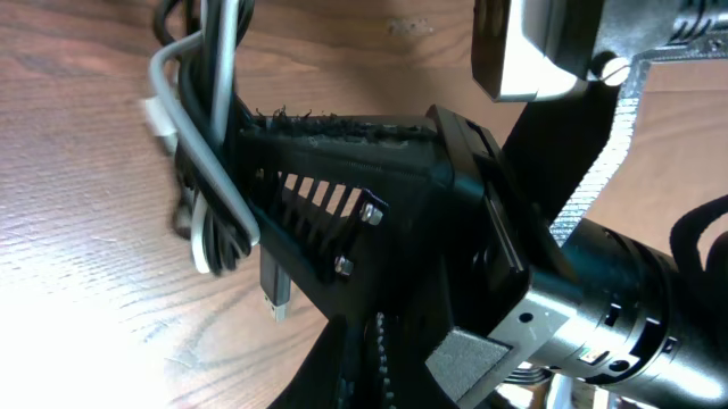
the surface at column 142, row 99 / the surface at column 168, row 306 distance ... 6.1 inches
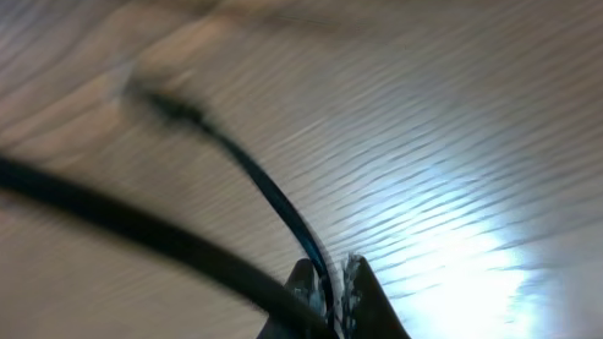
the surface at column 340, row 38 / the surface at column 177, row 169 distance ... 4.9 inches
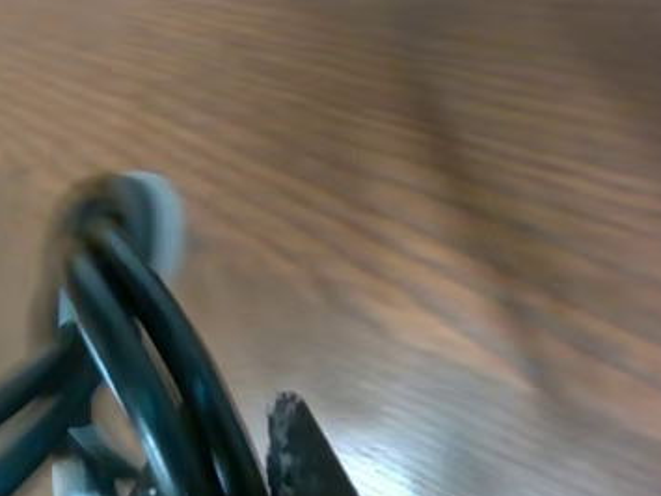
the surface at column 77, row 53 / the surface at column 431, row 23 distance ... 9.1 inches
